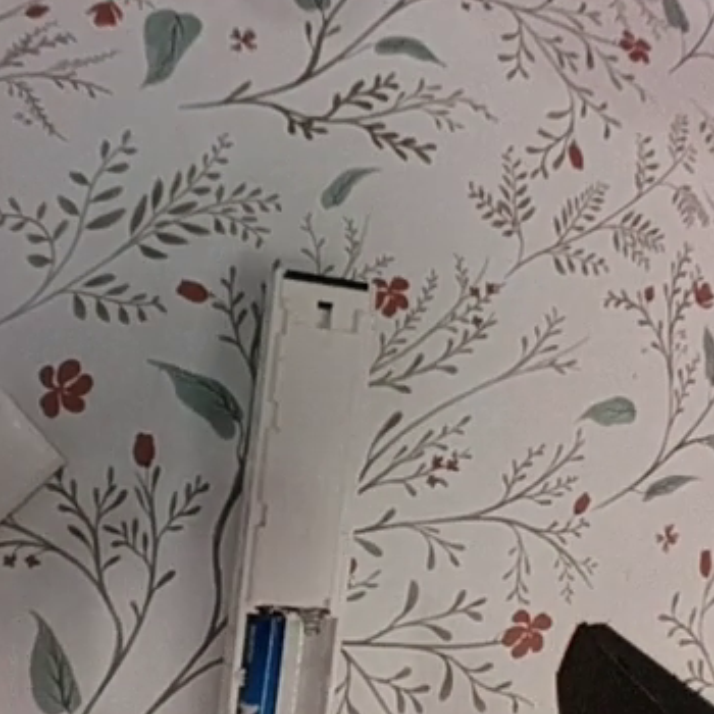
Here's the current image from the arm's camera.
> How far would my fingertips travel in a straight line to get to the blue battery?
I estimate 86 mm.
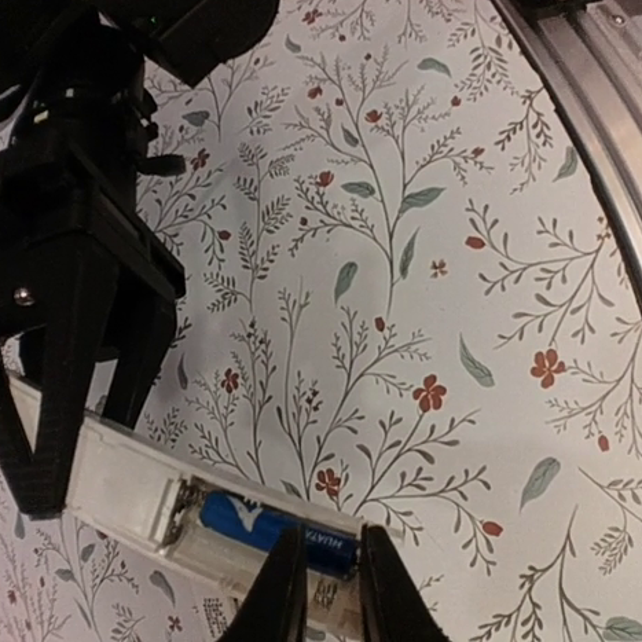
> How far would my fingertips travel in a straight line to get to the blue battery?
I estimate 23 mm.
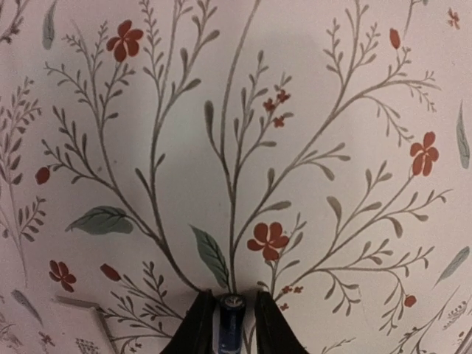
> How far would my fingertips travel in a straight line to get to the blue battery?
I estimate 2 mm.
